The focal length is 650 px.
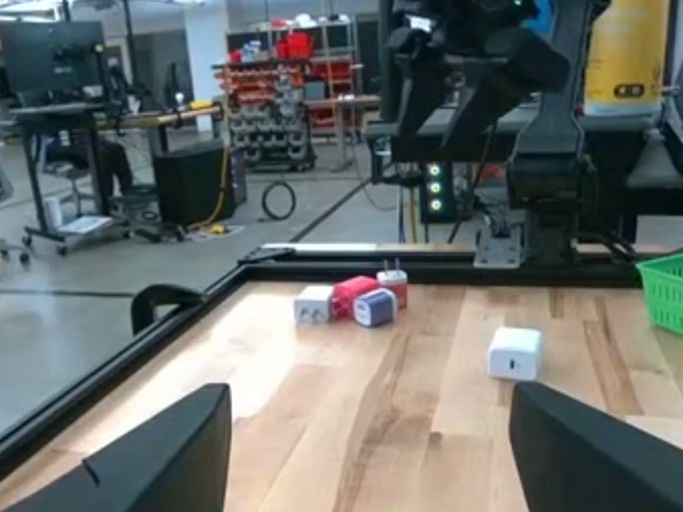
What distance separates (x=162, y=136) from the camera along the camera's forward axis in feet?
15.11

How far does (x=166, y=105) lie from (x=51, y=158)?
0.95m

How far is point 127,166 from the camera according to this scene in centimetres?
456.2

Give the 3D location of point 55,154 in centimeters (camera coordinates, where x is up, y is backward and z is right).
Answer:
(66.7, -424.7, -188.2)

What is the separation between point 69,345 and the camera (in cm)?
287.8

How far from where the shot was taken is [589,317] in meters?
0.64

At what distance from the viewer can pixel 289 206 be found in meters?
4.95

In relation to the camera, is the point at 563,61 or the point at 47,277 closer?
the point at 563,61

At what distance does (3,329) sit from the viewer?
308.6 cm

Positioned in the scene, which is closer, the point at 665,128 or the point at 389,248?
the point at 389,248

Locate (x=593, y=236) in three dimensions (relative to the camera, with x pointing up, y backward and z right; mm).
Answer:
(22, -809, 306)

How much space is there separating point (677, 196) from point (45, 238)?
14.977 feet

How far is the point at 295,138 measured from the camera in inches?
195.89

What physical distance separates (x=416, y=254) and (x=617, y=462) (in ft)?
2.46

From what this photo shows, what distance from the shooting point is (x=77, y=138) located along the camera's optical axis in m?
4.27

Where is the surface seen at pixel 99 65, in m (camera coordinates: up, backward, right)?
(1.163, -3.995, -1.483)

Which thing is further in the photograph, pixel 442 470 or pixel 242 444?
pixel 242 444

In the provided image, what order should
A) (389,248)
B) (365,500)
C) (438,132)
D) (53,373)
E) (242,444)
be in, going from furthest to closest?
(53,373) → (438,132) → (389,248) → (242,444) → (365,500)

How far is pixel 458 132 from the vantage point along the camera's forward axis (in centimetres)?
54.3

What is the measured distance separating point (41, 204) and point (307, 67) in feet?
6.97

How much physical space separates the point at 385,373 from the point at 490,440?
5.11 inches

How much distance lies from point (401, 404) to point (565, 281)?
32.2cm

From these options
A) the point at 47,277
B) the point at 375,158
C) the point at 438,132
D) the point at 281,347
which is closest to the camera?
the point at 281,347
